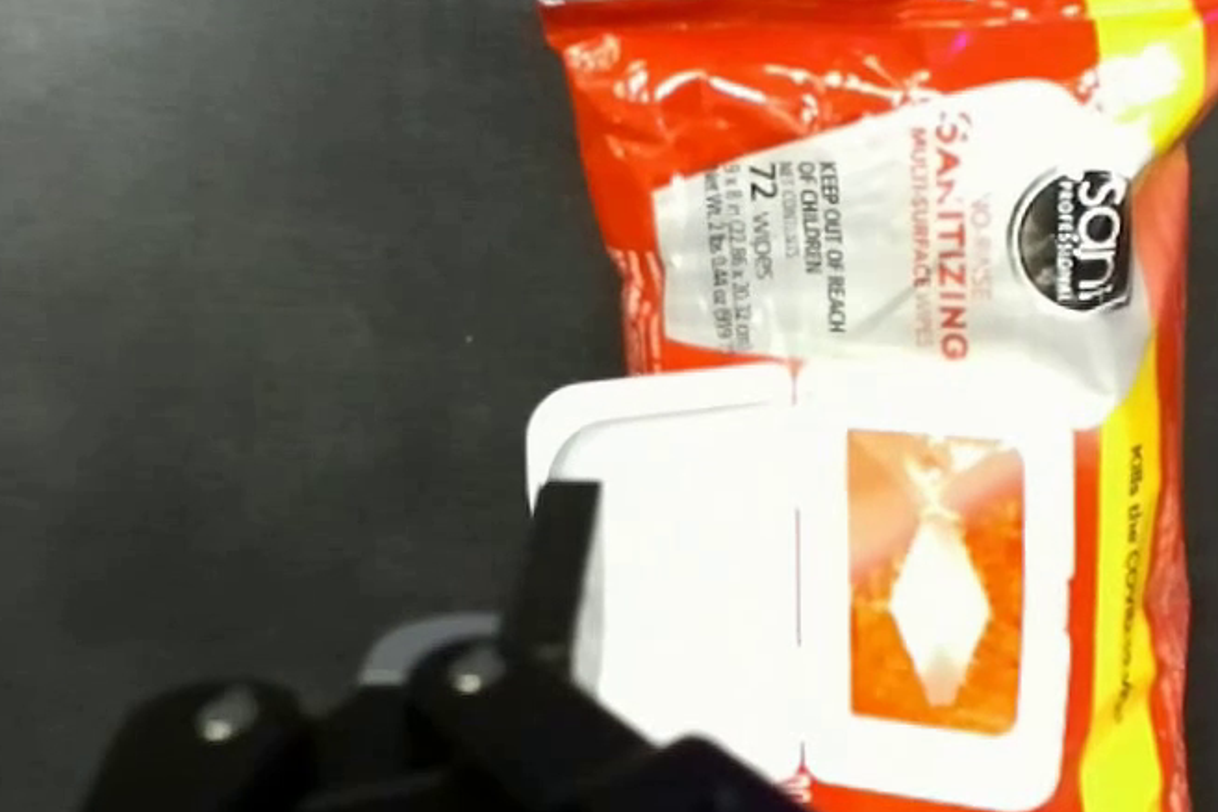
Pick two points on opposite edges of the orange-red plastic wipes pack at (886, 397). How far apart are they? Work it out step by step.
Physical span ≈ 14.4 cm
Edge pixels: (576, 386), (1182, 409)
Span in the image = √((1182 − 576)² + (409 − 386)²) = 606 px
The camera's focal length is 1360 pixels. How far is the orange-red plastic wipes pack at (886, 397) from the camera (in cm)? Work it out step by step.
Distance from the camera = focal length × physical span ÷ span in the image = 1360 × 14.4 ÷ 606 = 32.3 cm
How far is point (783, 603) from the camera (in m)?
0.338
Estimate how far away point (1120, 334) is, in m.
0.302
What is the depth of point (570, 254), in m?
0.350
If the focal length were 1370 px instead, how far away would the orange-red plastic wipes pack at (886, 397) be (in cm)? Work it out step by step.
Distance from the camera = focal length × physical span ÷ span in the image = 1370 × 14.4 ÷ 606 = 32.6 cm
